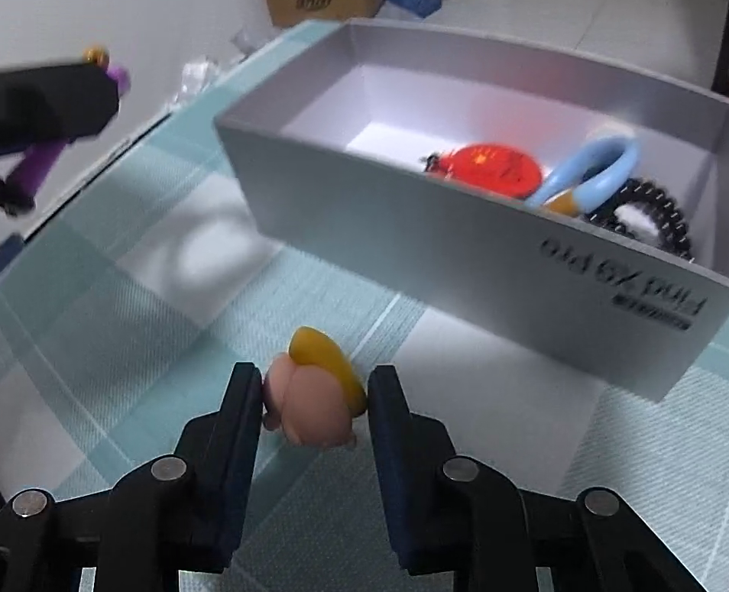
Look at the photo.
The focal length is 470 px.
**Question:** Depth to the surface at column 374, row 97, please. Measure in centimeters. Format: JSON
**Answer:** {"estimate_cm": 23.0}

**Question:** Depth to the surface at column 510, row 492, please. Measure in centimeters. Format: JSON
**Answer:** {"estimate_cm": 7.5}

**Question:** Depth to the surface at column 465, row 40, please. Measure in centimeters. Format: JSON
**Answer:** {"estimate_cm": 17.7}

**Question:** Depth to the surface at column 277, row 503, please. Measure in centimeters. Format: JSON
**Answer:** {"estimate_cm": 13.6}

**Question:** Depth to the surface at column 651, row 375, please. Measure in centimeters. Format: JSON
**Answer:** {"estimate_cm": 12.6}

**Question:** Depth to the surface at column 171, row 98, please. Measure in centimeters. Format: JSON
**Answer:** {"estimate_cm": 98.6}

